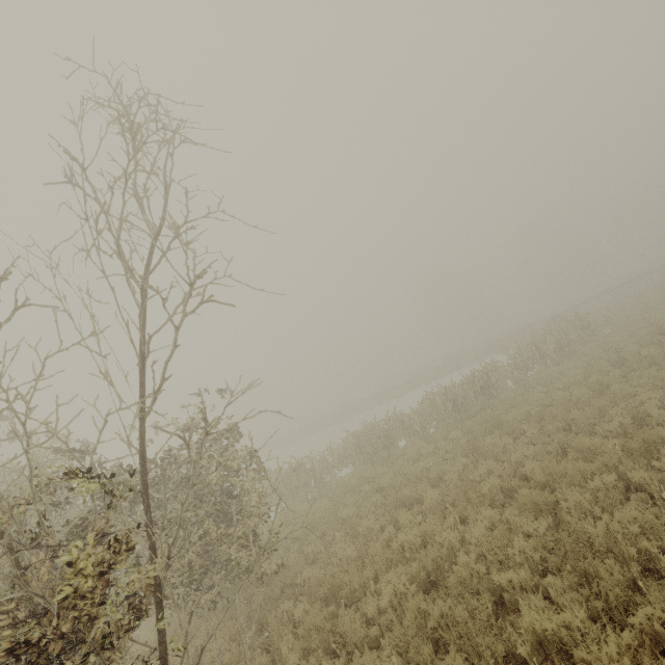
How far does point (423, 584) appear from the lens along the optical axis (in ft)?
20.1

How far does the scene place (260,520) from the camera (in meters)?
7.79

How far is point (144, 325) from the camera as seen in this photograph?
4.52m

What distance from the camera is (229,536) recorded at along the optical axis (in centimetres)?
821

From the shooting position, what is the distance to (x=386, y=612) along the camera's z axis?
602cm

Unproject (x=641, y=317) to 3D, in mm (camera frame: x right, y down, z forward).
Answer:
(16415, -800, 17656)

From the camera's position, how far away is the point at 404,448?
15.3 m

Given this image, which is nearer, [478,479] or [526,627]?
[526,627]

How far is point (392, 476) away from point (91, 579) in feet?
33.3

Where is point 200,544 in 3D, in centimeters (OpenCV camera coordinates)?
(-308, 494, 773)

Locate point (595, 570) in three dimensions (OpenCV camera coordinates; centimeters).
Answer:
(367, 332, 463)

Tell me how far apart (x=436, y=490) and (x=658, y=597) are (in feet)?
18.6

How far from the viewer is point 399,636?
16.8 ft

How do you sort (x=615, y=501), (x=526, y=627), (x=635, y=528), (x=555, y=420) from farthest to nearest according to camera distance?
1. (x=555, y=420)
2. (x=615, y=501)
3. (x=635, y=528)
4. (x=526, y=627)

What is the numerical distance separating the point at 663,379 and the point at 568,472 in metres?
4.79

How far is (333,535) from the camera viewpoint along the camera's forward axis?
32.0 ft

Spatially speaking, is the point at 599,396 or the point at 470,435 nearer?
the point at 599,396

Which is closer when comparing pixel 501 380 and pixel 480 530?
pixel 480 530

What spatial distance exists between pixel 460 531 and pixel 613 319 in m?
22.9

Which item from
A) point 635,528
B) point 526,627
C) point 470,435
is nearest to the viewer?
point 526,627

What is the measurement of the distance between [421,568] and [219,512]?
5283 millimetres

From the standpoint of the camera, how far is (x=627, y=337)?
16.3 meters
